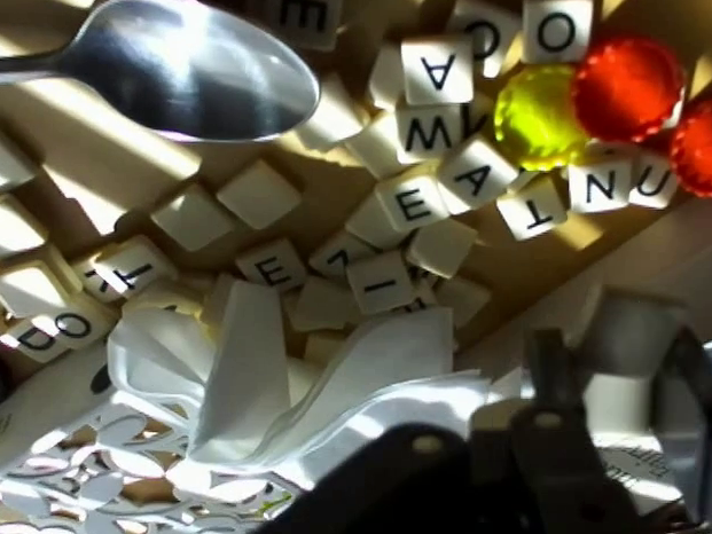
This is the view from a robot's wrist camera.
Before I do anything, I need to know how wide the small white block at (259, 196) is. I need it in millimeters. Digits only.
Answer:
19
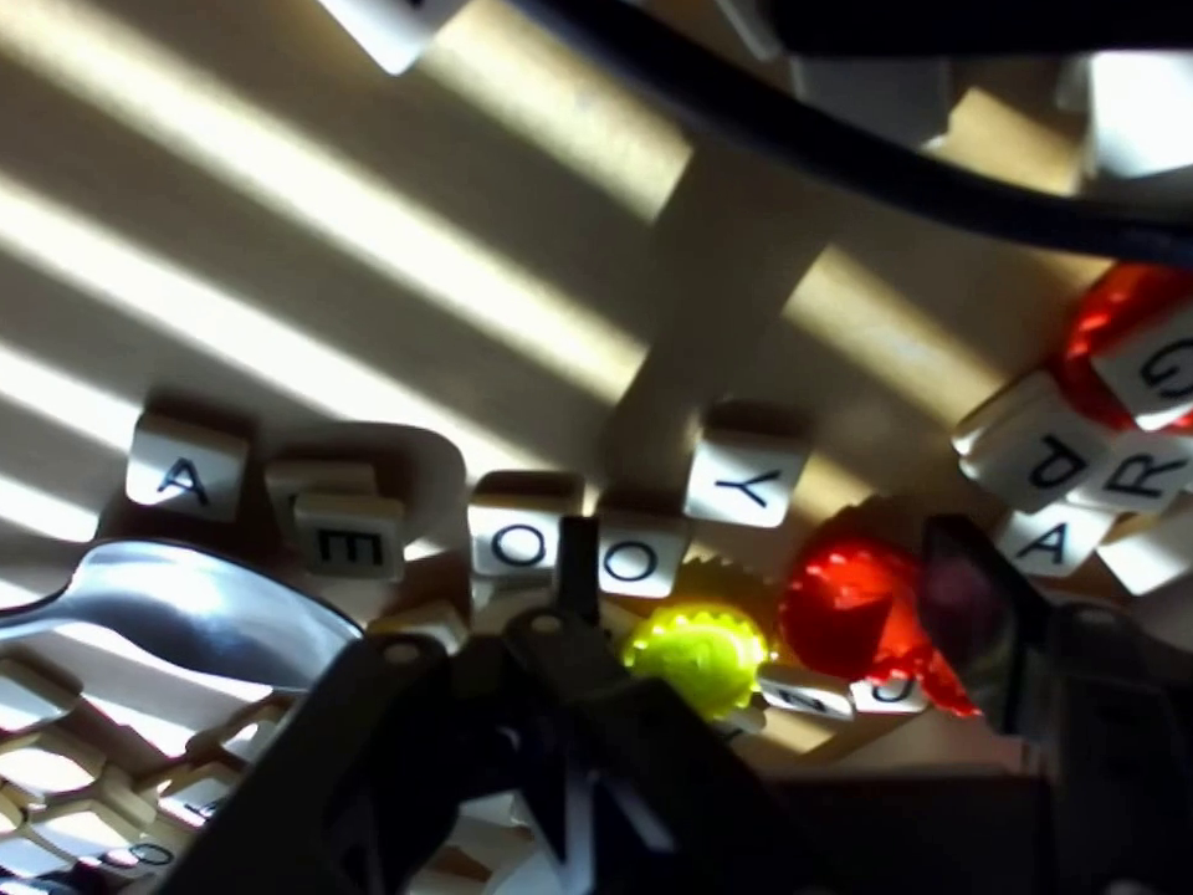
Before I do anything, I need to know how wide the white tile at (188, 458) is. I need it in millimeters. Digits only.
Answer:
19
